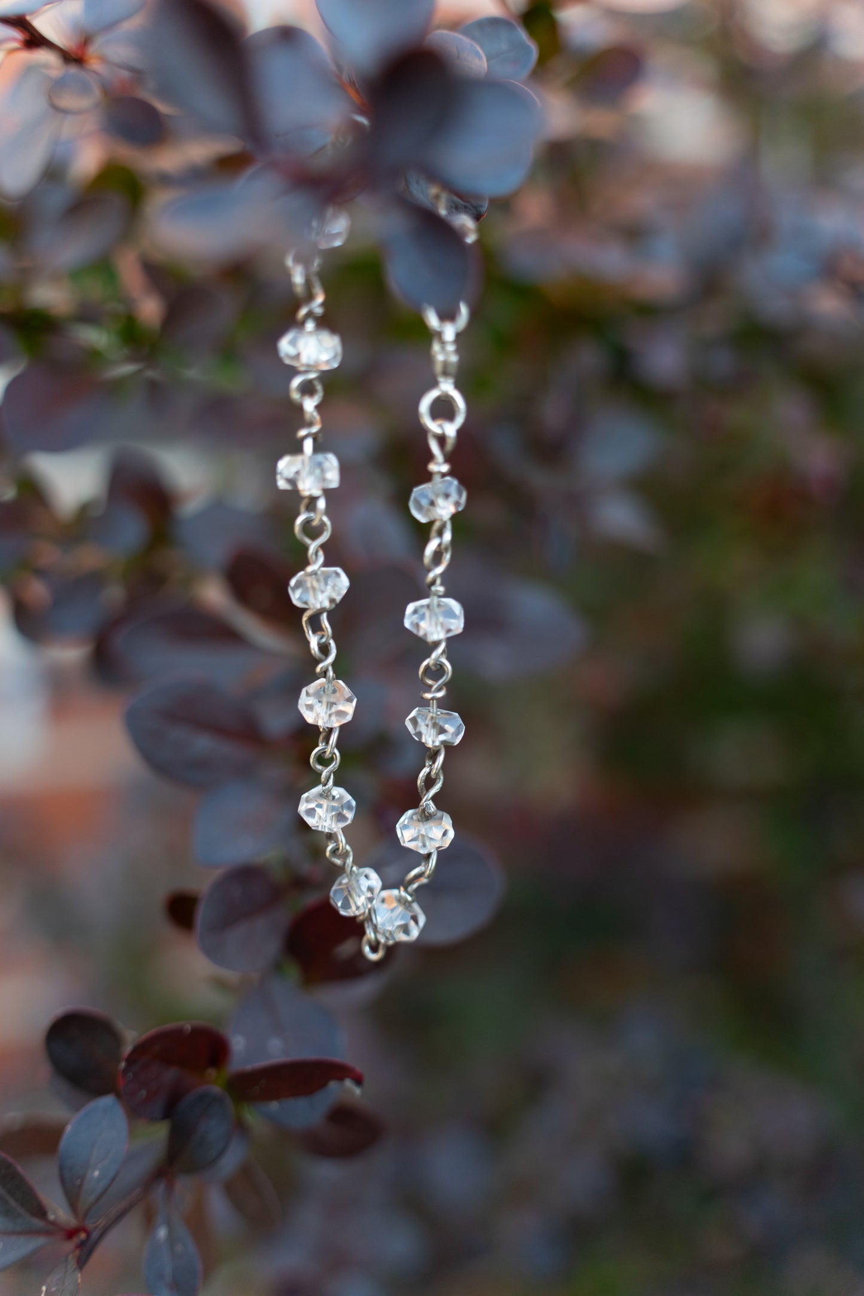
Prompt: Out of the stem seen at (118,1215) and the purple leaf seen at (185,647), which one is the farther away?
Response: The purple leaf

